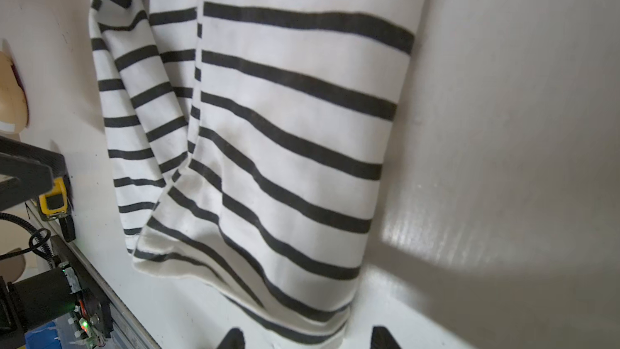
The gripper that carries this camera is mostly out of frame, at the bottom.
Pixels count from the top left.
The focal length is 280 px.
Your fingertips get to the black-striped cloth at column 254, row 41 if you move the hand 18 millimeters left, 87 millimeters up and 48 millimeters forward.
